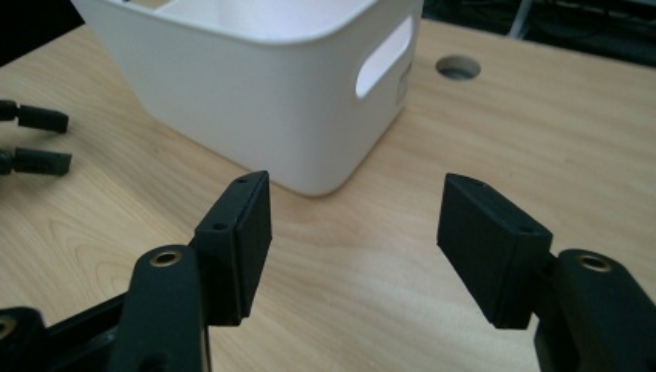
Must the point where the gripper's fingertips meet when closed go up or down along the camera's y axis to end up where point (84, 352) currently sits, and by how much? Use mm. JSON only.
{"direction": "down", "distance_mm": 24}

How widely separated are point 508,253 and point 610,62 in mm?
431

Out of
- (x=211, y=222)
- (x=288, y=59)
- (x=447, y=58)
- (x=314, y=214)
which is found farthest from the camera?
(x=447, y=58)

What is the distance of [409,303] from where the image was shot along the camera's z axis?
230mm

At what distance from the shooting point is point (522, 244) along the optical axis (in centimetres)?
7.1

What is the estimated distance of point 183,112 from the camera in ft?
0.943

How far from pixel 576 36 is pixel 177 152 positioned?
190.6 centimetres

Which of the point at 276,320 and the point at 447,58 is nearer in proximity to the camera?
the point at 276,320

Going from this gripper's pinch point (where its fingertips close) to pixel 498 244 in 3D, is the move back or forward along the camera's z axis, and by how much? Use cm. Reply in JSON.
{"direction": "back", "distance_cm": 3.6}

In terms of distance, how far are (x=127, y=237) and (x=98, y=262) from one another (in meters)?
0.027

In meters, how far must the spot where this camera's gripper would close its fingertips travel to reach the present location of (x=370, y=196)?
0.175

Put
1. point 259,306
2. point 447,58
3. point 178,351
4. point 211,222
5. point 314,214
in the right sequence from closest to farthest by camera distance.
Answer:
point 178,351 → point 211,222 → point 259,306 → point 314,214 → point 447,58

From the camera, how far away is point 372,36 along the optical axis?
20.3 cm

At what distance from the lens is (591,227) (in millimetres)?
254

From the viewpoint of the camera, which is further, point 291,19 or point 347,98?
point 291,19

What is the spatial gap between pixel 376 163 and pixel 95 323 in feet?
0.858

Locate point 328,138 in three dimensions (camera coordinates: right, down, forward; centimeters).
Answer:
(0.1, -3.2, 22.7)

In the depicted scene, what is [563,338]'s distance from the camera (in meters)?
0.064

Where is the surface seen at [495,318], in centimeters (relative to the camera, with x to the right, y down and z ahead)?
(4.0, 3.1, 7.9)

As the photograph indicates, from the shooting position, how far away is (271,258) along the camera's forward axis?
0.843 feet

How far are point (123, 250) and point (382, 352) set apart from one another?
21.6cm

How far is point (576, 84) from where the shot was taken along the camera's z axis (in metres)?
0.353

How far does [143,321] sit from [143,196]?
0.289 m

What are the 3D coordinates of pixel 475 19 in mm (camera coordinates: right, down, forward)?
(755, -845, 1701)

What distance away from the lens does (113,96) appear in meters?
0.398

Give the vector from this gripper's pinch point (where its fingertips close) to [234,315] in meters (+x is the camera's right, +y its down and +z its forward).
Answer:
(-0.030, 0.023, -0.036)

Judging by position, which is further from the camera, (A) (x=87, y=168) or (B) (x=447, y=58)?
(B) (x=447, y=58)
